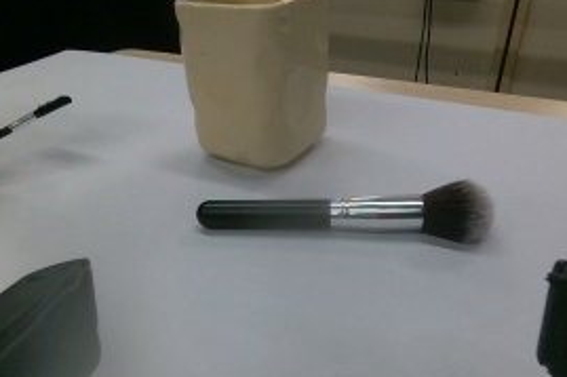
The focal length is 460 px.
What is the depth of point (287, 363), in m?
0.19
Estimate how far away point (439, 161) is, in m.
0.32
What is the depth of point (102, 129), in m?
0.41
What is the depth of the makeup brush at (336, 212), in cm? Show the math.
True size ≈ 16.2 cm
Edge pixels: (197, 212), (492, 212)
Size in pixels = 492 - 197 = 295 px
Depth = focal length × true size / size in pixels = 460 × 16.2 / 295 = 25.3 cm
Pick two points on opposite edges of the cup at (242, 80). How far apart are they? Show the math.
True size ≈ 9.4 cm
Edge pixels: (188, 80), (325, 80)
Size in pixels = 325 - 188 = 137 px
